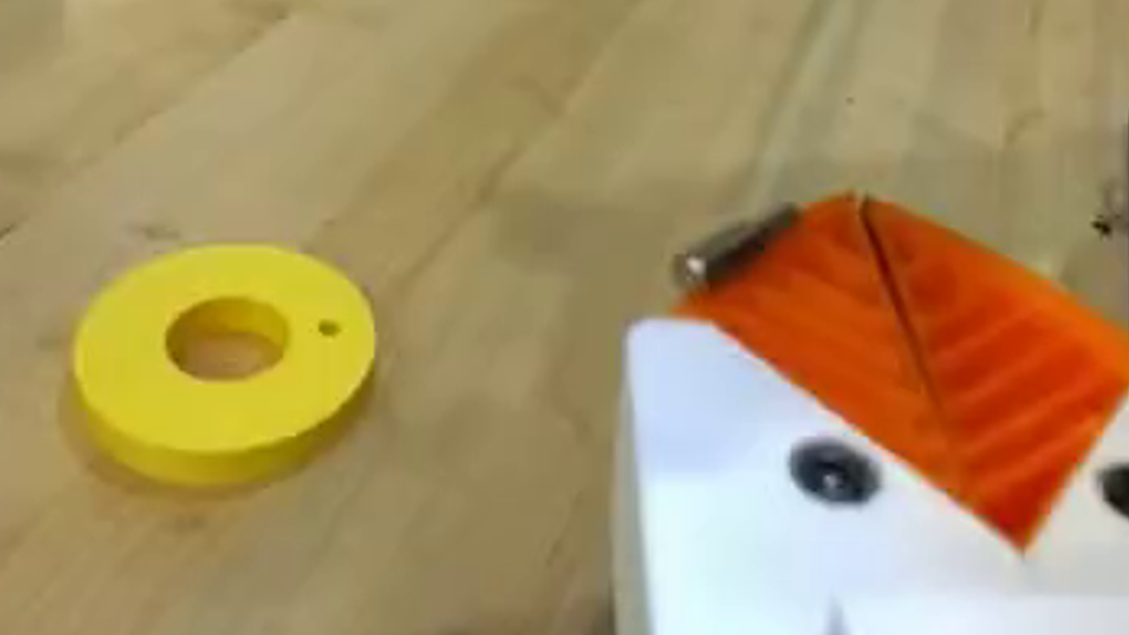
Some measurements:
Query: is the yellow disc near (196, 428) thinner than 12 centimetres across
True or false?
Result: true
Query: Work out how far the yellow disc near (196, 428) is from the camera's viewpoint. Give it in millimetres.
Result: The depth is 334 millimetres.
